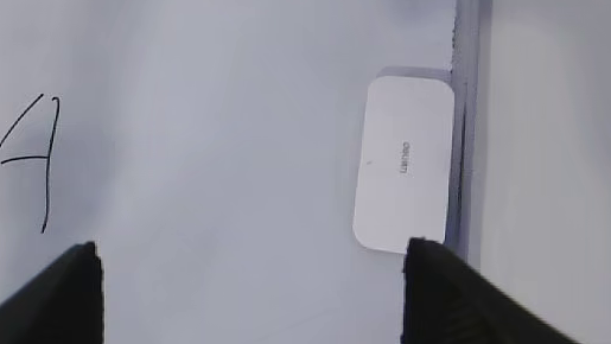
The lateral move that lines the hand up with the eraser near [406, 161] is 12.0cm right.
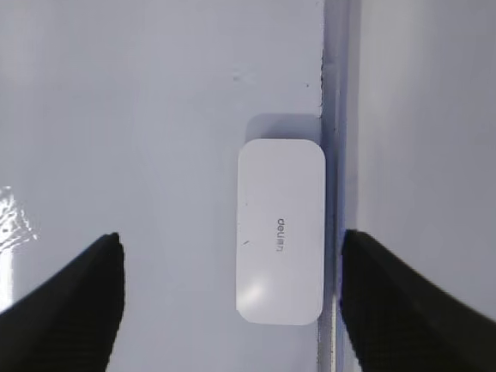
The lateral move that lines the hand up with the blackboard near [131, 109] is 7.3cm left.
